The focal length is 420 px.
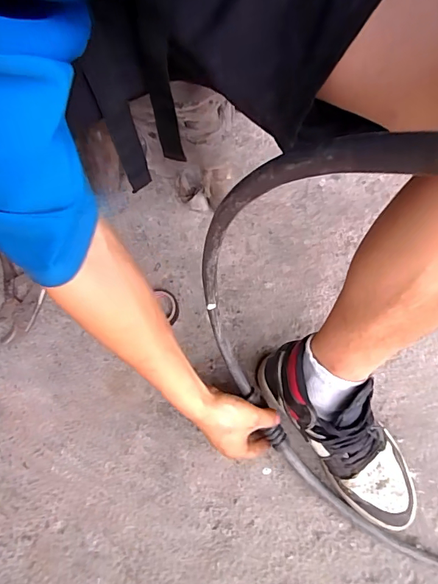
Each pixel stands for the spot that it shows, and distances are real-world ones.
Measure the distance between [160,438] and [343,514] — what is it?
26.8 cm

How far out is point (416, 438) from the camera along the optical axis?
57.7 centimetres

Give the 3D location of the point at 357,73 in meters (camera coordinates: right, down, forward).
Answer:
(0.096, -0.149, 0.307)

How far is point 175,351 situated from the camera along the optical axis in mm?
421

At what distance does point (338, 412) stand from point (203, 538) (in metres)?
0.253

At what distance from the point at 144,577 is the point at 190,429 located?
0.197 metres

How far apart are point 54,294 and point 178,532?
392 mm

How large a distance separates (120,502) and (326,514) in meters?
0.284

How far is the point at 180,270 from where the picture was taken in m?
0.729

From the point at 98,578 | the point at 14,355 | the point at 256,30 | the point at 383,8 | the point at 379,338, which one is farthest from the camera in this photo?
the point at 14,355

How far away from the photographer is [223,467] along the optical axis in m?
0.572

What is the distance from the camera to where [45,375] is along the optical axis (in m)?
0.650

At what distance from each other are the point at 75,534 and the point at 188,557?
159 millimetres

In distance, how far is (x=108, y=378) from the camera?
2.102 feet

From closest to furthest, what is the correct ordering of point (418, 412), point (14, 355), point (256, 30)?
point (256, 30), point (418, 412), point (14, 355)

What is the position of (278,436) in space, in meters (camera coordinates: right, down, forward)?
(0.079, 0.194, 0.543)

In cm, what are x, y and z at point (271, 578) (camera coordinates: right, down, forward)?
(6.8, 37.1, 51.0)

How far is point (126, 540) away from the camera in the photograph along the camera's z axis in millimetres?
539

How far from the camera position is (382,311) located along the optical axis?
1.204ft

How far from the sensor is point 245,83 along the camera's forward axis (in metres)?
0.379

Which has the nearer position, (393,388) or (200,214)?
(393,388)

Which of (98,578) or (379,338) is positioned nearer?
(379,338)

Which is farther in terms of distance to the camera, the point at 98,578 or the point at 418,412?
the point at 418,412
